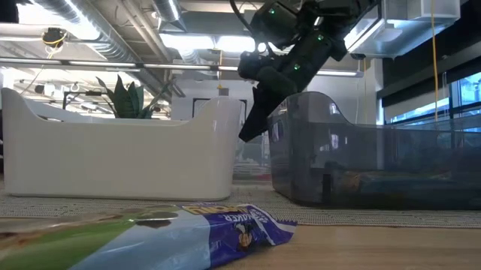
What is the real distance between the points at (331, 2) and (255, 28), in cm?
12.0
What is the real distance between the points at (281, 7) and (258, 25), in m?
0.044
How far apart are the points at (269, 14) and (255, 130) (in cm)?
18.4
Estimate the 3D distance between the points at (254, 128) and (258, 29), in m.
0.167
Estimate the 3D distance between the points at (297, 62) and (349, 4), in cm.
11.1
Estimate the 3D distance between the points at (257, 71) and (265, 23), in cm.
12.1
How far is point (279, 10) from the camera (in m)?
0.386
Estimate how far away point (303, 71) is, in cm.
37.6
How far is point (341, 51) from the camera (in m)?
0.382
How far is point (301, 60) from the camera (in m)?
0.375
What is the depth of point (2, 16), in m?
0.169
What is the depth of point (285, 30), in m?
0.382
